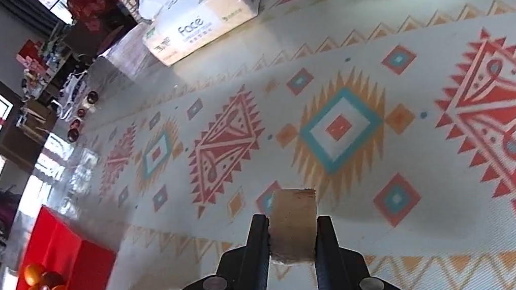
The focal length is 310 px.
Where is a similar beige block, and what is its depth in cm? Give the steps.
Pixel: (292, 212)
Edges: (292, 189), (292, 264)
Span in the image = 264 - 189 = 75 px
Physical span ~ 2.9 cm
Distance = focal length * physical span / span in the image = 310 * 2.9 / 75 = 12.0 cm
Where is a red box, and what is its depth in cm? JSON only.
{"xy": [60, 250], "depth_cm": 30.9}
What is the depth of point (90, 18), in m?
2.876
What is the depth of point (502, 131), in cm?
11.9
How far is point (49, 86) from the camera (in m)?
3.433
